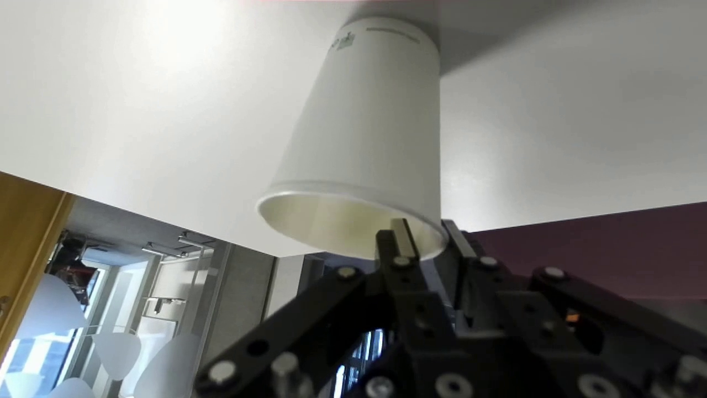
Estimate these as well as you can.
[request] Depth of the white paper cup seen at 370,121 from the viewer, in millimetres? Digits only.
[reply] 140
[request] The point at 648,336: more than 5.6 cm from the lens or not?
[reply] yes
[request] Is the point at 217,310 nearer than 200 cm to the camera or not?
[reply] no
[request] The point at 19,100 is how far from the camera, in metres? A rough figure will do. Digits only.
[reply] 0.29
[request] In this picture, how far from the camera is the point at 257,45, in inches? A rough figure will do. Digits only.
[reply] 8
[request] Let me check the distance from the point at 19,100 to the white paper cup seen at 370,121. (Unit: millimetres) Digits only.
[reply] 300
